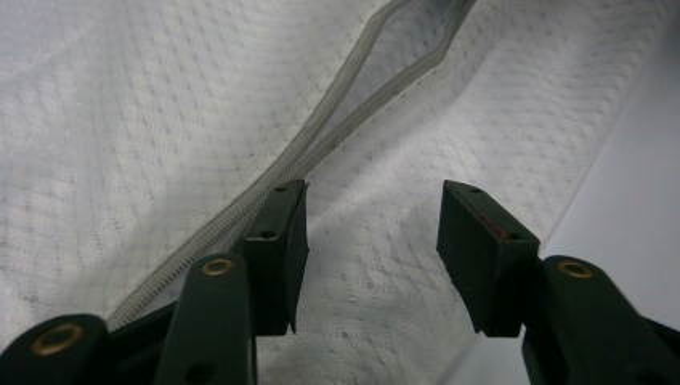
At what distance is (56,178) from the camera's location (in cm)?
12.3

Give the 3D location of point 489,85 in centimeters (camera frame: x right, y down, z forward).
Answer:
(6.2, -4.5, 14.4)

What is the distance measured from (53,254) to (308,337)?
0.290 ft

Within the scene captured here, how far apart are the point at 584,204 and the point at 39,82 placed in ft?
0.704

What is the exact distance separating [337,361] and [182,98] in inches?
4.34

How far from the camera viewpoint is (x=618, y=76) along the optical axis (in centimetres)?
14.3

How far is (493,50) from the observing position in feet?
0.488

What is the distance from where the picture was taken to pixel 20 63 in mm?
138

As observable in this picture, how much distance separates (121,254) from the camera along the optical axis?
0.376 feet

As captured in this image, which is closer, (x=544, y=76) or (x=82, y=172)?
(x=82, y=172)

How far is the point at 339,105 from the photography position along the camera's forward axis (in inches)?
5.32

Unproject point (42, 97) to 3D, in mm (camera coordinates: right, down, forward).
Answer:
(-115, -37, 134)

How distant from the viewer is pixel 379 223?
0.120 m

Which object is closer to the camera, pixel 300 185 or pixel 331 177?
pixel 300 185

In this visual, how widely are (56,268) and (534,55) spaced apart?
19.8cm

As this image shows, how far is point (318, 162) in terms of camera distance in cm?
12.9

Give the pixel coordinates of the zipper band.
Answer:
(401, 82)

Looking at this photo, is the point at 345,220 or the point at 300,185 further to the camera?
the point at 345,220
